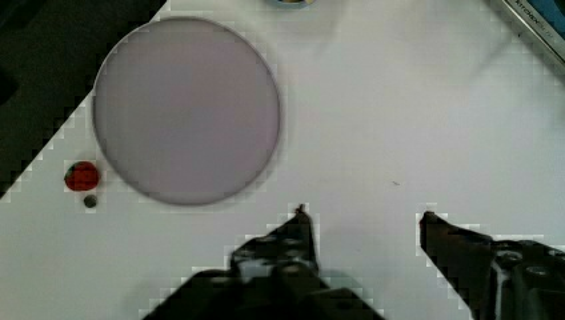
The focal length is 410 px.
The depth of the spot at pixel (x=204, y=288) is ten centimetres.
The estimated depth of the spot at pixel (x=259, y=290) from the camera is eleven centimetres.
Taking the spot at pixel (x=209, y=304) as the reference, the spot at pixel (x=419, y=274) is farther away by forty-four centimetres.
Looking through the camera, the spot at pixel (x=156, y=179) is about fifty-two centimetres away.
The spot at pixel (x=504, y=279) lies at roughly twelve centimetres from the camera.
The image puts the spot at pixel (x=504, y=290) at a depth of twelve centimetres.
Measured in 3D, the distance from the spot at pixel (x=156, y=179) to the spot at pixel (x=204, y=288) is forty-five centimetres.
